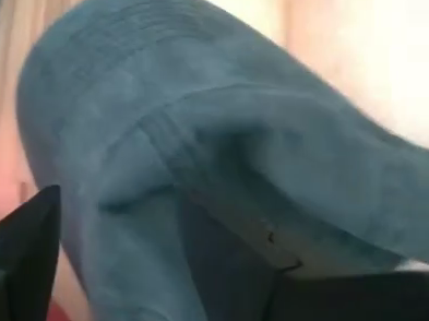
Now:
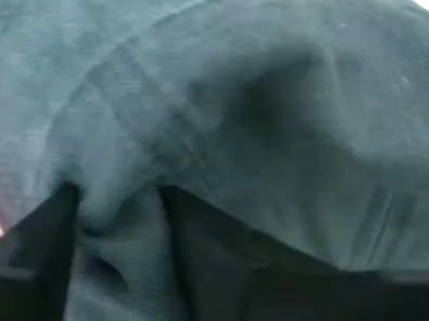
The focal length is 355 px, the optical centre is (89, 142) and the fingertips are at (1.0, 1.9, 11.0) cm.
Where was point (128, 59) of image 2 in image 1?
[164, 115]
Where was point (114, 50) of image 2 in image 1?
[156, 109]
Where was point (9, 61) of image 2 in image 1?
[86, 108]
